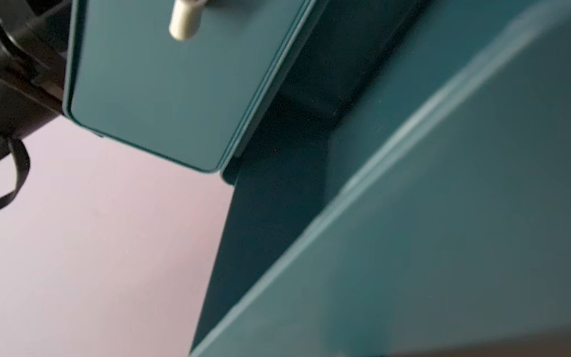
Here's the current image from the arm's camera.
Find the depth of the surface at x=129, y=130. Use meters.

0.199

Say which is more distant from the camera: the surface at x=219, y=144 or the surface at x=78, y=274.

surface at x=78, y=274

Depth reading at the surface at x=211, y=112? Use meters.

0.186

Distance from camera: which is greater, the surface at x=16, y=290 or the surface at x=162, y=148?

surface at x=16, y=290

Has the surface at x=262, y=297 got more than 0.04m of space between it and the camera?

yes

